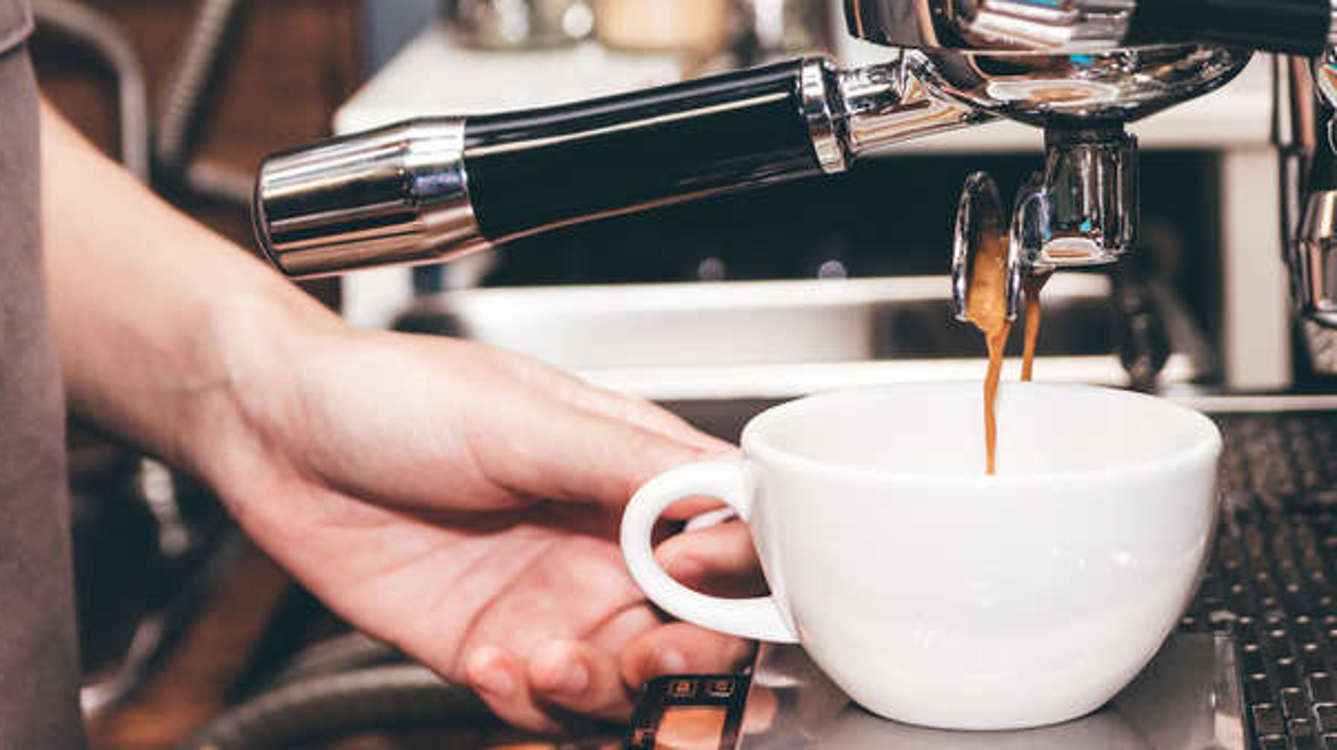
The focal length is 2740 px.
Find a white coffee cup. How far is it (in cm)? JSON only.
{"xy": [958, 542], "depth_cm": 52.8}
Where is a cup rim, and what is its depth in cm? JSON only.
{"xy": [1100, 473], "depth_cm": 52.7}
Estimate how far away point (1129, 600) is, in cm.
53.7
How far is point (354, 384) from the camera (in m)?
0.732
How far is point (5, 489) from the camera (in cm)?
67.8
